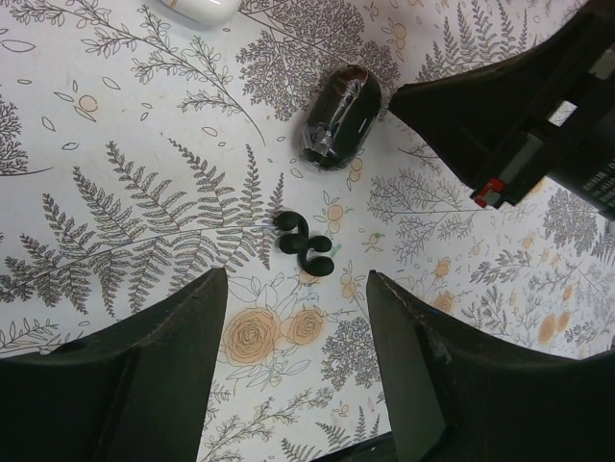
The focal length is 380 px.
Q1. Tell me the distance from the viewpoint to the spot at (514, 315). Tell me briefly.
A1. That's 0.416 metres.

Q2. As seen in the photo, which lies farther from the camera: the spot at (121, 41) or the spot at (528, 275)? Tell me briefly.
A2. The farther one is the spot at (528, 275).

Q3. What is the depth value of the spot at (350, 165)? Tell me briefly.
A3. About 0.258 metres from the camera.

